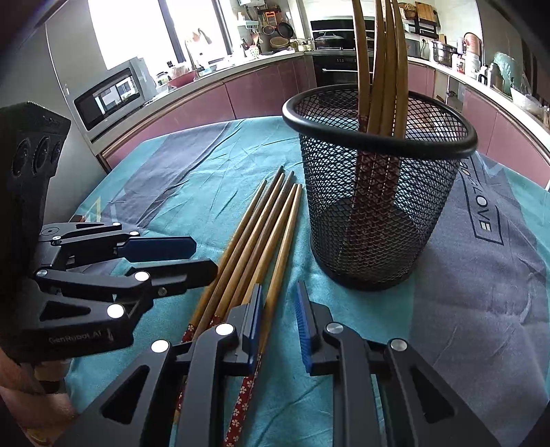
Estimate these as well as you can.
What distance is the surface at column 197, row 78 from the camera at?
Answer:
44.5 in
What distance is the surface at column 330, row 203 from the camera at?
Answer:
3.5 in
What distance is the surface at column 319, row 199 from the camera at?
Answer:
3.7 in
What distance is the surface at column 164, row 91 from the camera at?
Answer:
31.5 in
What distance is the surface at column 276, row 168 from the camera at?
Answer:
8.4 in
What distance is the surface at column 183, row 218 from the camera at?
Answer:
7.6 in
